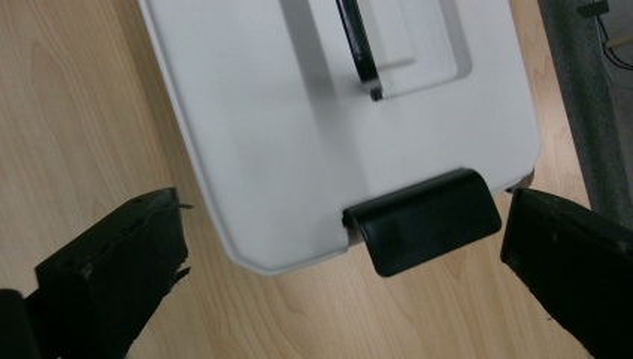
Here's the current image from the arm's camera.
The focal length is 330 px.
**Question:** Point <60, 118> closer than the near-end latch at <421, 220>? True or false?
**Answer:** false

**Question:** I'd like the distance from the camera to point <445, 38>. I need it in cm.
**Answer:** 16.5

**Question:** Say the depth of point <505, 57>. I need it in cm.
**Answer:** 16.8

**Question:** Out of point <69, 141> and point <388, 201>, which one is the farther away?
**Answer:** point <69, 141>

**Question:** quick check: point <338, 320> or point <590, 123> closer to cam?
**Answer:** point <338, 320>

